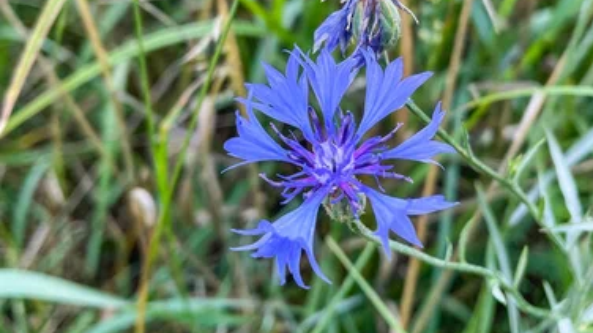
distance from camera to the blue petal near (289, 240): 273 mm
